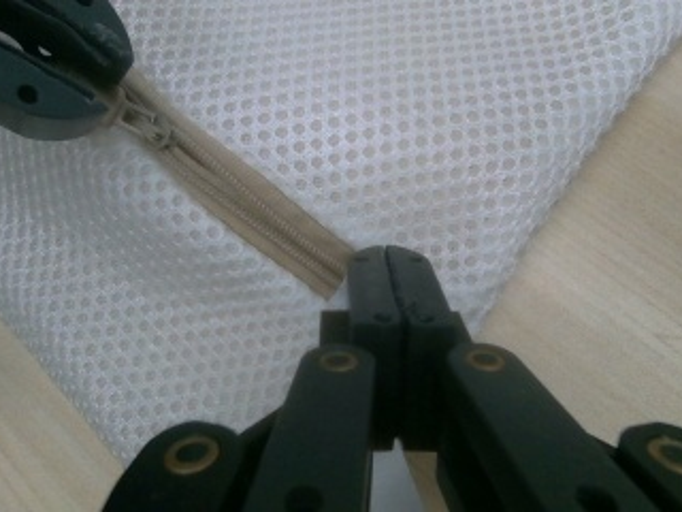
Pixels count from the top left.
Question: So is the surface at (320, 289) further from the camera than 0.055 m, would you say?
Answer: Yes.

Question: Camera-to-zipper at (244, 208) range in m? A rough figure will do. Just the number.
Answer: 0.11

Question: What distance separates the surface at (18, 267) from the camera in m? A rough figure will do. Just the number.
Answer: 0.12

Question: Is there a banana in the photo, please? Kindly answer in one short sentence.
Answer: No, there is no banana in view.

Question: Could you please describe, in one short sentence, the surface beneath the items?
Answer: It is a light-coloured surface with a wood-grain look.

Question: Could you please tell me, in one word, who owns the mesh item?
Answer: Unknown

